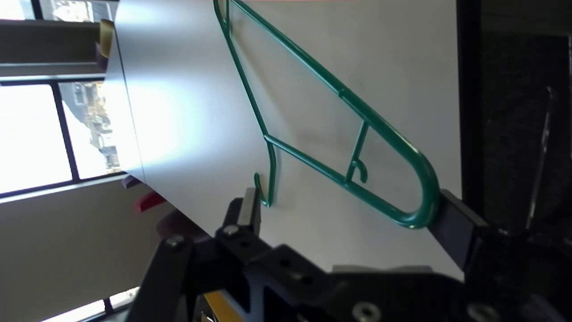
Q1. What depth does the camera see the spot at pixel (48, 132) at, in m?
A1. 2.933 meters.

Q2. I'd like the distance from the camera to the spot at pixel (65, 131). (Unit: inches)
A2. 118.2 inches.

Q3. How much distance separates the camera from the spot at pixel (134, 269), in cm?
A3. 327.6 centimeters.

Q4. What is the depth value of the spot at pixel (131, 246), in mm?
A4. 3232 millimeters.

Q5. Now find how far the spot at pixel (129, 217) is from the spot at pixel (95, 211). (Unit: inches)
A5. 12.4 inches.

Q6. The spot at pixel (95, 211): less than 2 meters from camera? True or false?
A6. False.

